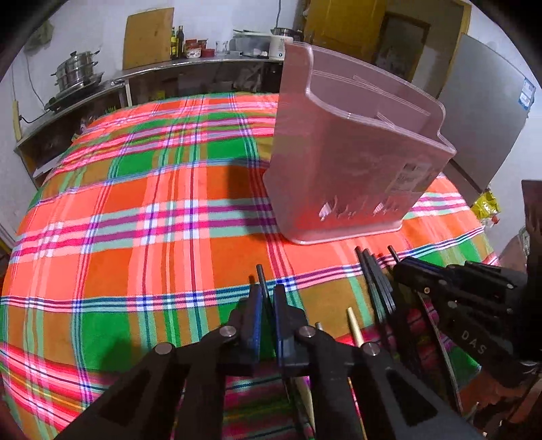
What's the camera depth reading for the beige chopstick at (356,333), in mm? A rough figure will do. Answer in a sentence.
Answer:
The scene depth at the beige chopstick at (356,333) is 128 millimetres.
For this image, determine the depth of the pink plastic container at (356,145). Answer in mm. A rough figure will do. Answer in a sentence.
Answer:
The pink plastic container at (356,145) has a depth from the camera of 99 millimetres.
